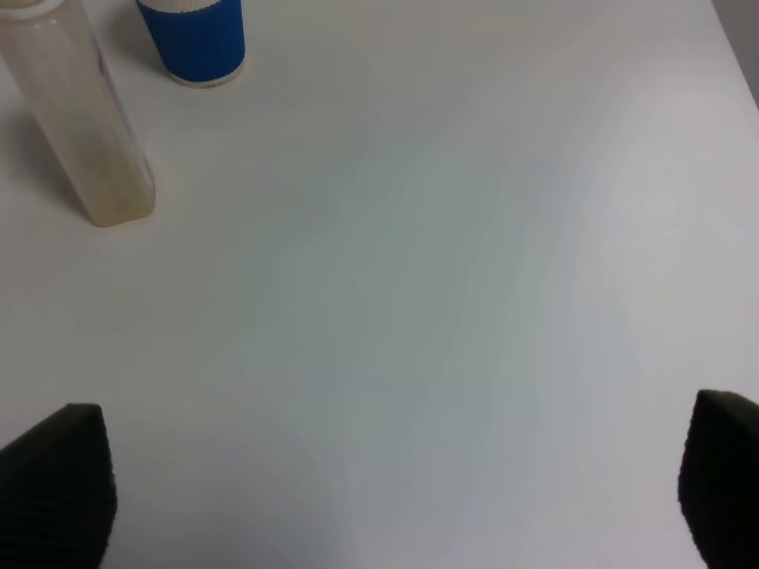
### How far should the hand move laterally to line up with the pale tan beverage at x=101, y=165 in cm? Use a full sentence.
The TCP must translate sideways to align with the pale tan beverage at x=101, y=165, by 15.0 centimeters left.

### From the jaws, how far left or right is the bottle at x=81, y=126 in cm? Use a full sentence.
The TCP must translate sideways to align with the bottle at x=81, y=126, by 15.0 centimeters left.

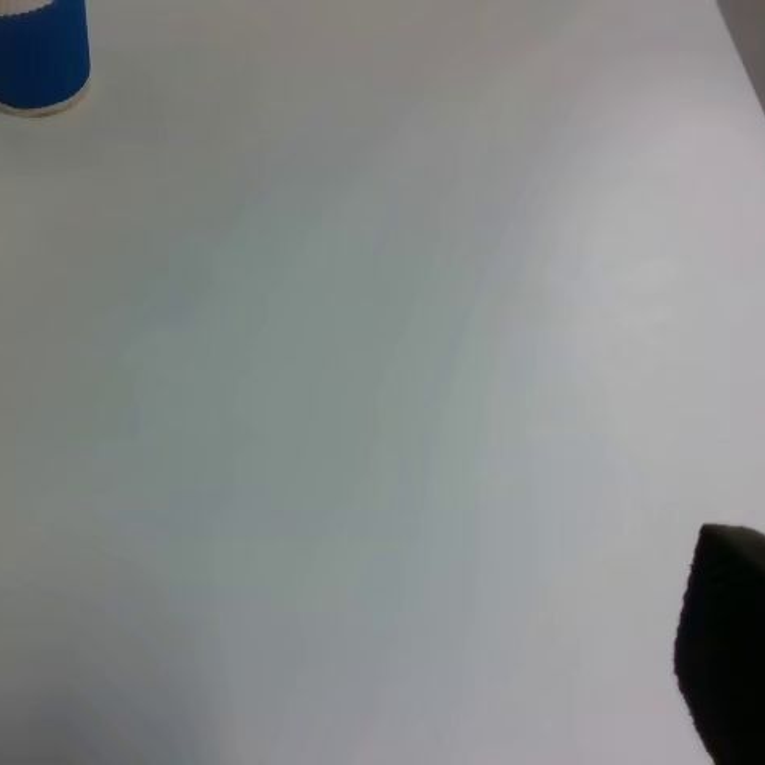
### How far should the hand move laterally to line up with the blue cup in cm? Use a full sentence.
The TCP must translate sideways to align with the blue cup, by 12.1 centimeters left.

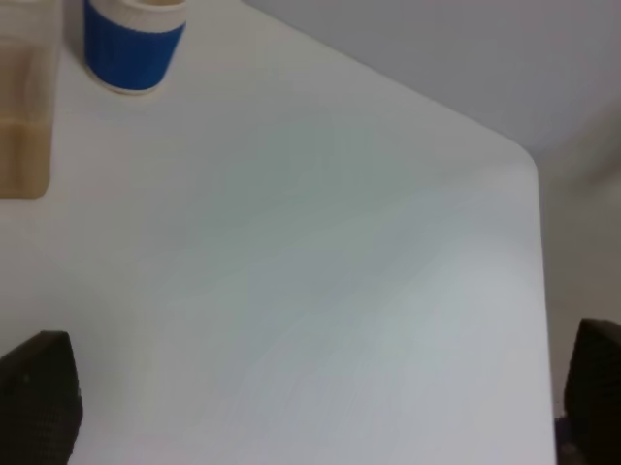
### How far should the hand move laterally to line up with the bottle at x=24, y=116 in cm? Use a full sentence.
The TCP must translate sideways to align with the bottle at x=24, y=116, by 14.3 centimeters left.

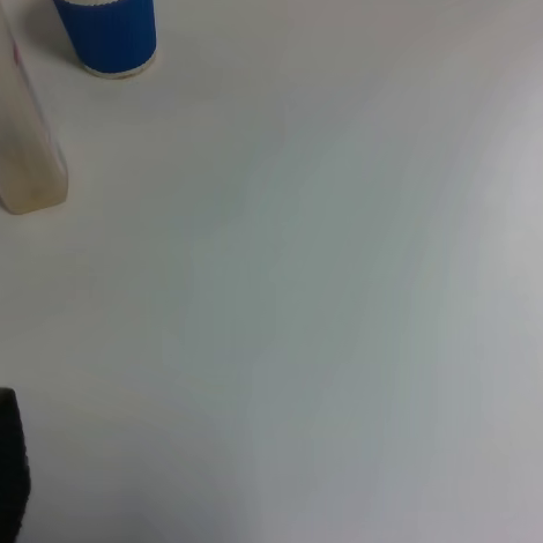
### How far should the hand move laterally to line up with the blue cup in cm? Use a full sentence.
The TCP must translate sideways to align with the blue cup, by 11.8 centimeters left.

